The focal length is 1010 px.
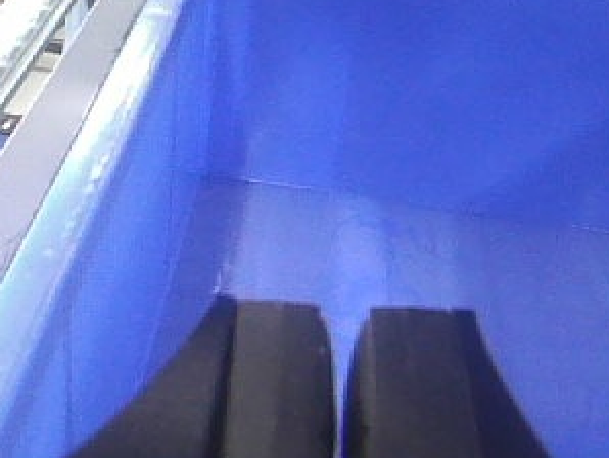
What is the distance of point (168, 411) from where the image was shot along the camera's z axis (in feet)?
0.31

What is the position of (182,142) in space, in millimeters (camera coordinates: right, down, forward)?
(-64, -46, 533)

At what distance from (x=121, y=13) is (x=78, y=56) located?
0.08m

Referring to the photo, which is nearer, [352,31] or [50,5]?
[352,31]

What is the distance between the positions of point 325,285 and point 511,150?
15.4cm

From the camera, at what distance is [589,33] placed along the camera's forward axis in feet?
1.96

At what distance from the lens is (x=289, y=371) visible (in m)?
0.10

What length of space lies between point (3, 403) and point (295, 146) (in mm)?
395

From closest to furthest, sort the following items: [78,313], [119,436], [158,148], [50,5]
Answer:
1. [119,436]
2. [78,313]
3. [158,148]
4. [50,5]

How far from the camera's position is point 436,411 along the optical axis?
95mm

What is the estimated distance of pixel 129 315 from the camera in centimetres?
44.4

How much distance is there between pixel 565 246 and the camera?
25.63 inches

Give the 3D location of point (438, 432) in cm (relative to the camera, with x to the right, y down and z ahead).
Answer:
(1.2, 1.8, 9.3)

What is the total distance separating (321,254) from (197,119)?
0.11 meters

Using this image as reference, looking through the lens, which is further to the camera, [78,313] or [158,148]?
[158,148]

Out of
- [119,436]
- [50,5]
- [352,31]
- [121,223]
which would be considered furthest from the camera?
[50,5]

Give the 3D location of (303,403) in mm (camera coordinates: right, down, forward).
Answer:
(0, 16, 98)

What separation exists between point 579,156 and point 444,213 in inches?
3.65

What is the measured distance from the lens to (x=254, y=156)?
0.65 m

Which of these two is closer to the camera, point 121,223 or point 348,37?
point 121,223

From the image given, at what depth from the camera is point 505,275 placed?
0.62 metres

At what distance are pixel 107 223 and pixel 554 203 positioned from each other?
0.38m

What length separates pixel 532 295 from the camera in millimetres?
606
